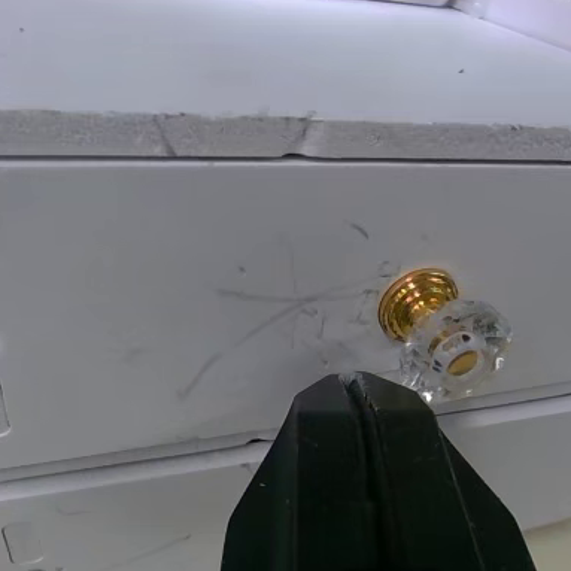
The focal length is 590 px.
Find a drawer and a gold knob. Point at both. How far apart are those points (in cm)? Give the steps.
Drawer: pixel (160, 303), depth ~ 8.6 cm
Gold knob: pixel (421, 289), depth ~ 9.6 cm
Gap in the image plane ~ 4.0 cm
Depth gap = 9.6 - 8.6 = 1.0 cm
Straight-line distance = sqrt(gap in the image plane**2 + depth gap**2) = sqrt(4.0**2 + 1.0**2) = 4.1 cm
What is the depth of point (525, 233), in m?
0.099
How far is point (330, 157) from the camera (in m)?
0.080
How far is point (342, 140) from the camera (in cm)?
7.9
